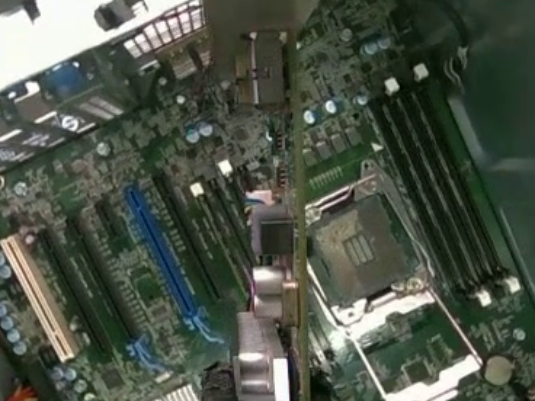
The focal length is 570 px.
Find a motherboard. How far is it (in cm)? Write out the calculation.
Location: (114, 240)
Opposite edges: (8, 342), (477, 178)
Span in pixels = √((477 − 8)² + (342 − 178)²) = 497 px
Physical span ≈ 32.0 cm
Depth = focal length × physical span ÷ span in pixels = 570 × 32.0 ÷ 497 = 36.7 cm
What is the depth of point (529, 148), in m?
0.294
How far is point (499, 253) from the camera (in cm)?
37.5
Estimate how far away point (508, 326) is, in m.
0.379
